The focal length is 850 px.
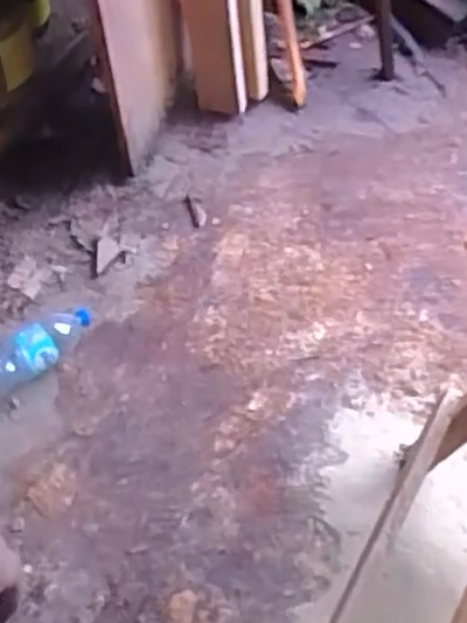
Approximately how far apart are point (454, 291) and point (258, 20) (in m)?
0.69

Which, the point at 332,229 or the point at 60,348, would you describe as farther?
the point at 332,229

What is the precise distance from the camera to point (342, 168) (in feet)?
5.84

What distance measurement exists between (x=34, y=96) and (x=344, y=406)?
87.3cm

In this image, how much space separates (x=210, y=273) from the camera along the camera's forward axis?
63.14 inches

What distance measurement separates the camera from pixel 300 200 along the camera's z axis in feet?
5.71

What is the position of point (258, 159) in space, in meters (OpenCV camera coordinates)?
(0.052, -0.319, 1.779)

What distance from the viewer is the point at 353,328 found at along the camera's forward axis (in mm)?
1610

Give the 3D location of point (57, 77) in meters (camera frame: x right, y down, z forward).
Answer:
(-0.358, -0.477, 1.716)

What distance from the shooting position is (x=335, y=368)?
5.138ft

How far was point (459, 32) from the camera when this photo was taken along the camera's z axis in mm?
2037

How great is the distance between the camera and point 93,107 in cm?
177.5

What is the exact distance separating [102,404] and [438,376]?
0.62 m

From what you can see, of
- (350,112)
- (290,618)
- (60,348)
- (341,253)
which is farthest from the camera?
(350,112)

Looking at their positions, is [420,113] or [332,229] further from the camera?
[420,113]

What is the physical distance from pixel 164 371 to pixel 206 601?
0.40 meters

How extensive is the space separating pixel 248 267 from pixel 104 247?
27.7cm

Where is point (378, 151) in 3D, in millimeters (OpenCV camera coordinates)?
(307, -339, 1809)

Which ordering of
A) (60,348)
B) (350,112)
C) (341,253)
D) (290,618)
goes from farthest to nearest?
(350,112)
(341,253)
(60,348)
(290,618)

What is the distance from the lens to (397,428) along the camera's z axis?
5.024 ft

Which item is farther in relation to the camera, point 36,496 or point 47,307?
point 47,307

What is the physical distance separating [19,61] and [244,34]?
46.8 centimetres

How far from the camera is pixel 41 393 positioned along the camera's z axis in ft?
4.78
